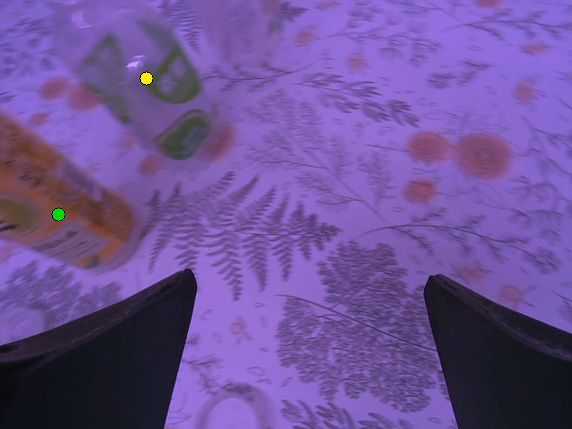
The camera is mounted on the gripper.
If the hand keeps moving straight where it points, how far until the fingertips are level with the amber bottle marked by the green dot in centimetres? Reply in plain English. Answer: 6.9 cm or so.
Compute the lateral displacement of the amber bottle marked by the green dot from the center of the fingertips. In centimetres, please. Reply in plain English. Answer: From here, 14.8 cm left.
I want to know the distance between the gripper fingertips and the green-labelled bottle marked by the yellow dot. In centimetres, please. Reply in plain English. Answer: Around 16.6 cm, I'd say.
